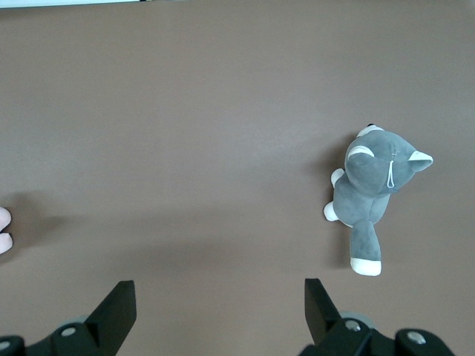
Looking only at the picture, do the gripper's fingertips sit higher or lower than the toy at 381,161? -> Lower
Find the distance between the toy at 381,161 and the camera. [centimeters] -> 46.5cm
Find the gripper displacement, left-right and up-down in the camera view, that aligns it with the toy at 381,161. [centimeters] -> Right by 24.5cm, up by 5.3cm
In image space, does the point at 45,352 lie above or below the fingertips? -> Below
